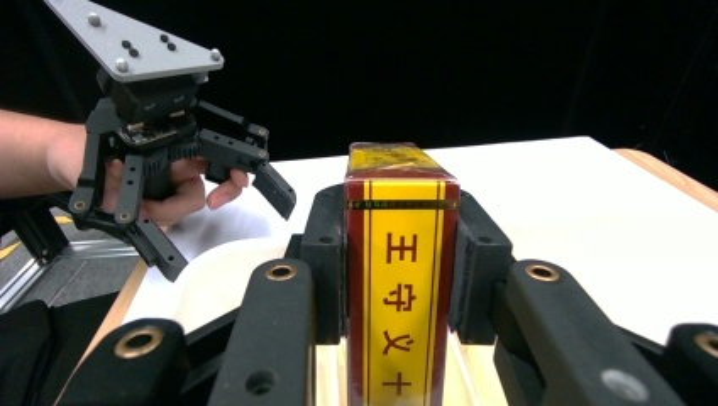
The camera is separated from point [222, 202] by 27.9 cm.
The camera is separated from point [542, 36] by 102.3 cm.
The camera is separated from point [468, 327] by 8.0 cm.
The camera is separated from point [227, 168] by 28.4 cm.
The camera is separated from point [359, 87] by 105.2 cm.
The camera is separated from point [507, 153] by 44.4 cm.
